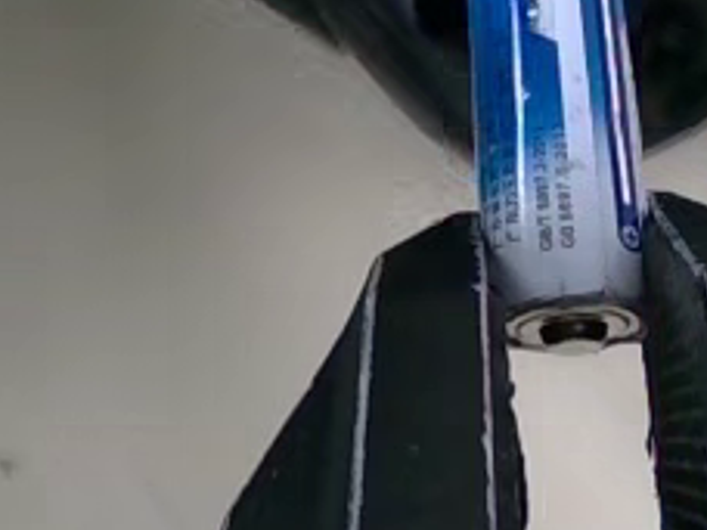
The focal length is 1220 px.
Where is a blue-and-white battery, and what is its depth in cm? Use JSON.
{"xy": [550, 100], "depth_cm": 9.7}
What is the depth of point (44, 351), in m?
0.166
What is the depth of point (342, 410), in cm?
7.2
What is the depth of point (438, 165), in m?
0.158
